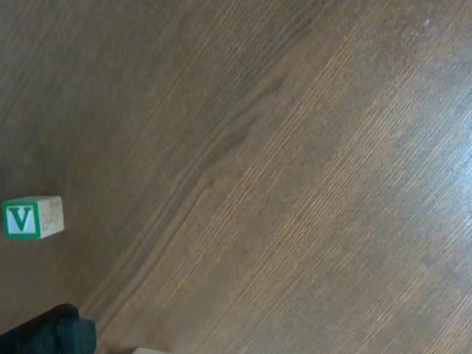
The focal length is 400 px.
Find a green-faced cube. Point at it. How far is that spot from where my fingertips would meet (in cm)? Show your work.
Where the fingertips would meet: pixel (276, 330), depth ~ 9.5 cm
Green-faced cube: pixel (32, 215), depth ~ 30.4 cm
Ahead = object depth - fingertip depth = 30.4 - 9.5 = 20.9 cm
Right of the fingertips ~ -18.9 cm
Down from the fingertips ~ -1.1 cm
Distance = sqrt(ahead**2 + right**2 + down**2) = sqrt(20.9**2 + (-18.9)**2 + (-1.1)**2) = 28.2 cm
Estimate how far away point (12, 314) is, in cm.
34.7
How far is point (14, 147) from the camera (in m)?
0.330
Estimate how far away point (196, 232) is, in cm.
32.6
